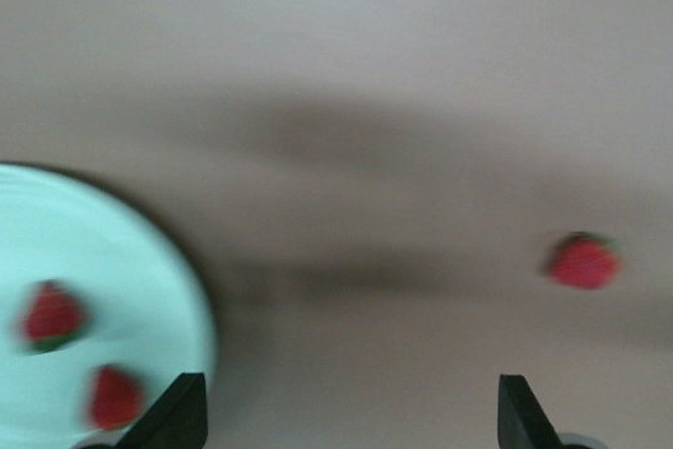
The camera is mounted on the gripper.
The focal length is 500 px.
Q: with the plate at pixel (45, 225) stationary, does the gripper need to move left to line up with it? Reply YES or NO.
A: YES
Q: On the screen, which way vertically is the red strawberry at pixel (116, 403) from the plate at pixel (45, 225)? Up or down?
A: down
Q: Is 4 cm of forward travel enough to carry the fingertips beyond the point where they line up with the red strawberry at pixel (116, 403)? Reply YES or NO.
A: NO
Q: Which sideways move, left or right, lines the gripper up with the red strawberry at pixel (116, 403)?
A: left
